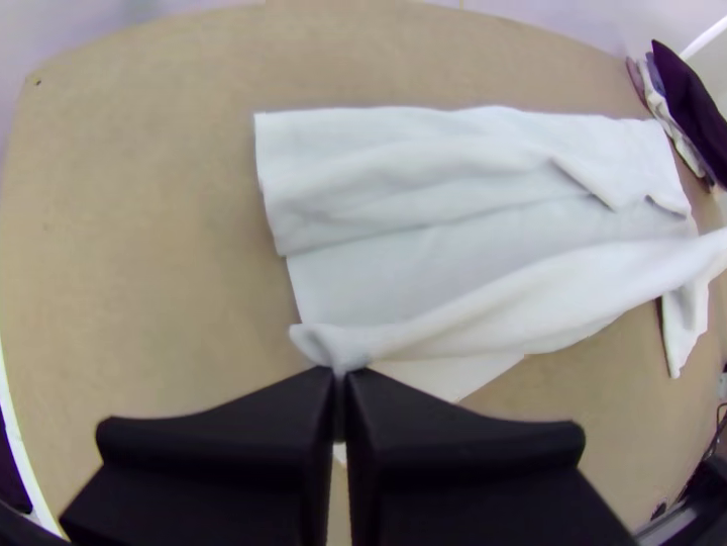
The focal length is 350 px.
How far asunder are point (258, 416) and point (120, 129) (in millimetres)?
262

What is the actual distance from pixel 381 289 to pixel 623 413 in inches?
11.74

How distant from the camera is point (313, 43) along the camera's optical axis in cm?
26.5

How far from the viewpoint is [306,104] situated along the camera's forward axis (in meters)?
0.247

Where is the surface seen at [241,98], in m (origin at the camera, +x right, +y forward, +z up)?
(-0.092, 0.235, 0.136)

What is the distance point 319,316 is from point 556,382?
204 millimetres

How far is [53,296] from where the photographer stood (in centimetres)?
16.9

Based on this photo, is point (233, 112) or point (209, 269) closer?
point (209, 269)

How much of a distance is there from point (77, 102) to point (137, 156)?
105 mm

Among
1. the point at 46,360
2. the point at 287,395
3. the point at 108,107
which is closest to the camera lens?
the point at 287,395

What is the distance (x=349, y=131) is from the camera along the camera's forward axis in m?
0.213

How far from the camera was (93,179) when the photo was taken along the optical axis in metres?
0.193

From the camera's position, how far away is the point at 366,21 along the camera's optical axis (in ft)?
0.947

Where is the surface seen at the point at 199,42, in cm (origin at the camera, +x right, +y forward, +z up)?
(-14.3, 23.9, 21.0)

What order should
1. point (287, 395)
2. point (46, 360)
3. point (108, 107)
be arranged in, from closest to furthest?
point (287, 395) < point (46, 360) < point (108, 107)

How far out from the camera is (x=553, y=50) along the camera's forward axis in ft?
1.238

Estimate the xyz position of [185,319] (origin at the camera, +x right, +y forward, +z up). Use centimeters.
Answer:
(-10.9, 19.3, -2.8)

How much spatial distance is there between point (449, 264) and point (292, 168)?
120 mm

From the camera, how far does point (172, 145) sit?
214 millimetres

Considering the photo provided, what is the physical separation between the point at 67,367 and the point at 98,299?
2.13 inches

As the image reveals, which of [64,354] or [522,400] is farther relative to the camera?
[522,400]

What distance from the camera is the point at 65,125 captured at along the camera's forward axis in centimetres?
19.3
